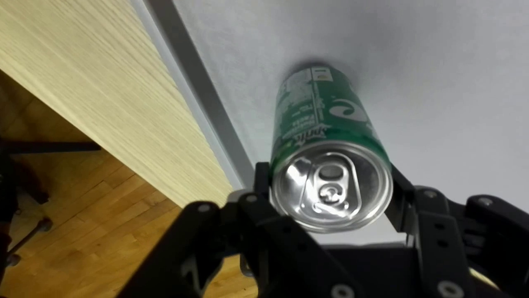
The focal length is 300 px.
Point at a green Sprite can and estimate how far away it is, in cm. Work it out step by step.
Location: (331, 166)
Edges: (272, 150), (383, 147)
Apparent size = sqrt((383 - 272)**2 + (150 - 147)**2) = 111 px
Real size ~ 5.1 cm
Depth = focal length * real size / apparent size = 300 * 5.1 / 111 = 13.8 cm
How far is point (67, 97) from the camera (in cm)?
26.3
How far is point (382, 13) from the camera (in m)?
0.19
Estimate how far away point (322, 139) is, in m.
0.13
